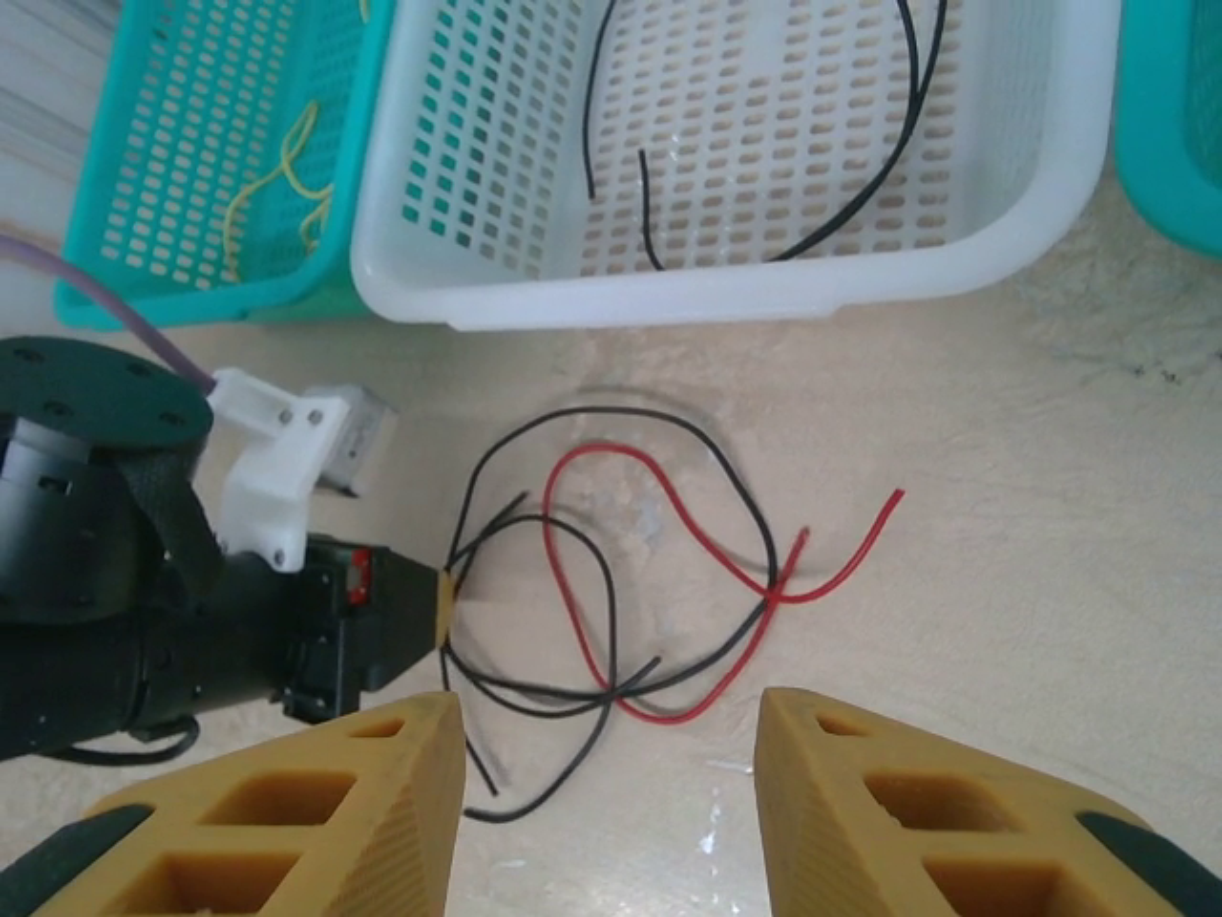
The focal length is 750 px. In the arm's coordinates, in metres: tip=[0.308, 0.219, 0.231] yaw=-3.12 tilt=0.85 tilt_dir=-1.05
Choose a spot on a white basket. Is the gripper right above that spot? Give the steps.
White basket: pixel (760, 106)
Where the gripper would land: (899, 676)
Gap right in the image ≈ -0.034 m
Gap up in the image ≈ 0.250 m
Image right, in the arm's axes = (cos(yaw), sin(yaw)) = (cos(-3.12), sin(-3.12)) = (-1.000, -0.022)
Image up, in the arm's axes = (-sin(yaw), cos(yaw)) = (0.022, -1.000)
Move = gap right × image right + gap up × image up = -0.034 × (-1.000, -0.022) + 0.250 × (0.022, -1.000) = (0.040, -0.249) m
Target = tip + move = (0.308, 0.219) + (0.040, -0.249) = (0.348, -0.030) m
Length of the move = √(0.040² + (-0.249)²) = 0.252 m
Lined up (within 0.02 m)? 0.252 ≥ 0.02, so no
